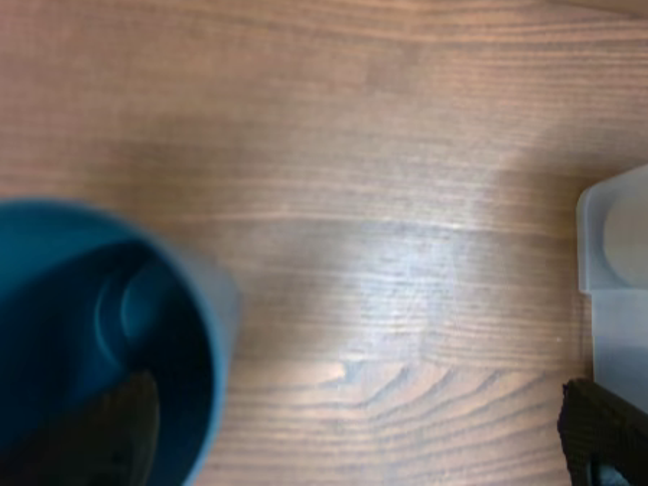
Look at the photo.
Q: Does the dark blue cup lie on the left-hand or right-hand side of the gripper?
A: Left.
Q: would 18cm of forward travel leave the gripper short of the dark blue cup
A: Nope.
